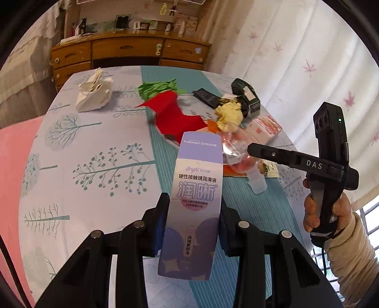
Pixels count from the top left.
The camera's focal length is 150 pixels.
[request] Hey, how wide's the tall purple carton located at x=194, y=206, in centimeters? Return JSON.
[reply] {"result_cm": 3.3}
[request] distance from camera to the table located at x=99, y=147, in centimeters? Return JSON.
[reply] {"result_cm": 19.6}
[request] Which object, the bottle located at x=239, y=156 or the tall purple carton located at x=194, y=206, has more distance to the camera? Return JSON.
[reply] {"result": "bottle"}
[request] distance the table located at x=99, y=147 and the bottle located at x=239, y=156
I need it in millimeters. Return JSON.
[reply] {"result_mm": 222}
